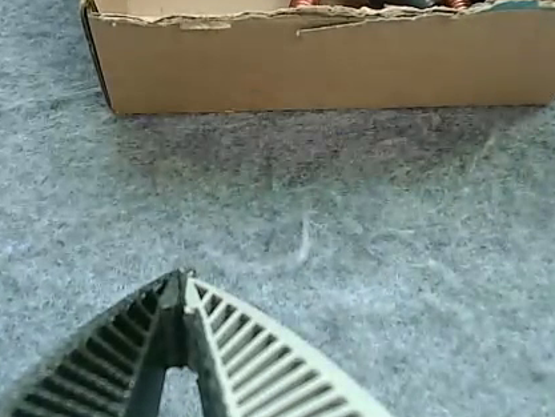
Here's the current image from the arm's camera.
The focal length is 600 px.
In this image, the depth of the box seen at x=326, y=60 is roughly 6.8 inches.
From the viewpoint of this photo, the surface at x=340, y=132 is 7.8 inches away.
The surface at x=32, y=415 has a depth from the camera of 3.4 inches.
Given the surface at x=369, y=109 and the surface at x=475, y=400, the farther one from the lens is the surface at x=369, y=109.
